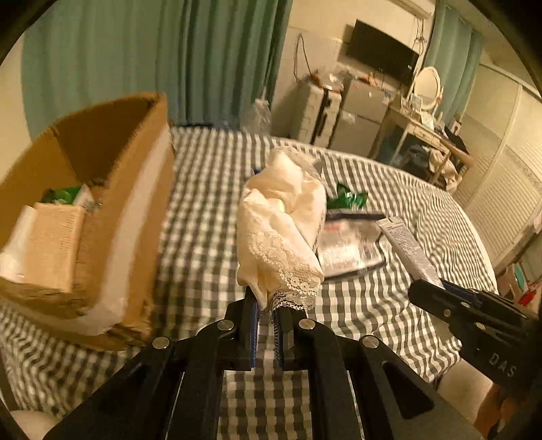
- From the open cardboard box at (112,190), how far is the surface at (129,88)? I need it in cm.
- about 122 cm
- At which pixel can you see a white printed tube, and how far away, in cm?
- (407,244), 14 cm
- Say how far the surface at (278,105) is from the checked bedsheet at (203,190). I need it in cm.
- about 172 cm
